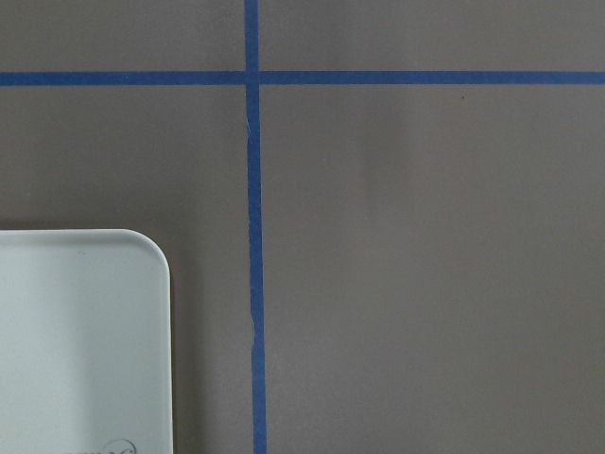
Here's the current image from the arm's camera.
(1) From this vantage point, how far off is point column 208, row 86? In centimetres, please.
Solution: 32.9 cm
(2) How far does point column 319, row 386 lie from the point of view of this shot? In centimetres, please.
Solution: 34.1 cm
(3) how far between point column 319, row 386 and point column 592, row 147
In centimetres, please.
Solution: 29.1 cm
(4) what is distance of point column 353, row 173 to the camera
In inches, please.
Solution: 13.3 in
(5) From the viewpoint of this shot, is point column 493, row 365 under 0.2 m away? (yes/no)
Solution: No
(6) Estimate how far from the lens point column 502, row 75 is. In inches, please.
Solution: 13.5 in
